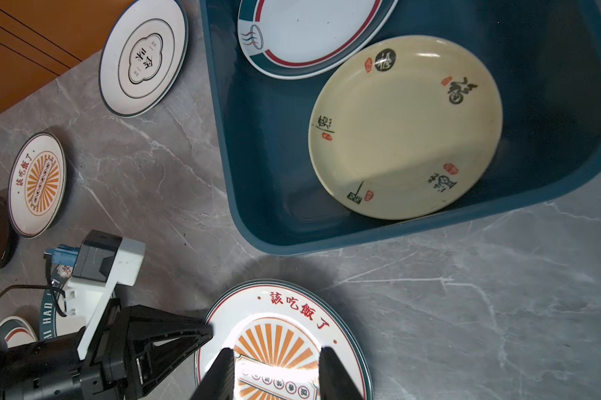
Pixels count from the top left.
Before approaching the green-rimmed white plate near (310, 35), how far must I move horizontally and vertically to be lined up?

I'd say 3.4 cm right and 13.2 cm up.

Before approaching the cream plate near (403, 127), how far must I move horizontally and vertically to be lined up?

I'd say 11.5 cm right and 5.4 cm up.

fingertips to the sunburst plate near (275, 309) under 20 cm?

Yes.

What's the forward offset of the green-rimmed white plate near (310, 35) from the fingertips along the tool axis?

26.1 cm along the approach axis.

distance from camera to the cream plate near (403, 127)?

23.2 cm.

